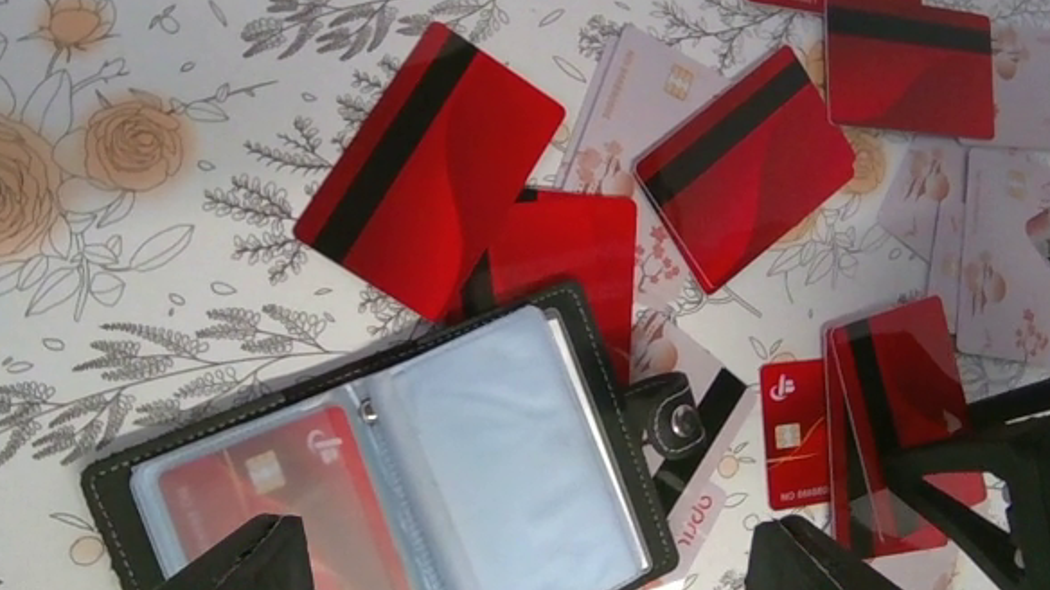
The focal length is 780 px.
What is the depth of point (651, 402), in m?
0.236
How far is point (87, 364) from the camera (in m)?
0.219
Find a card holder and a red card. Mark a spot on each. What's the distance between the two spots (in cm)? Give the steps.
Card holder: pixel (480, 511), depth ≈ 24.0 cm
Red card: pixel (407, 207), depth ≈ 24.8 cm
Difference in the image plane ≈ 9.7 cm
Depth difference = 24.8 - 24.0 = 0.8 cm
Distance = √(difference in the image plane² + depth difference²) = √(9.7² + 0.8²) = 9.7 cm
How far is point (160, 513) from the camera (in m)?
0.215
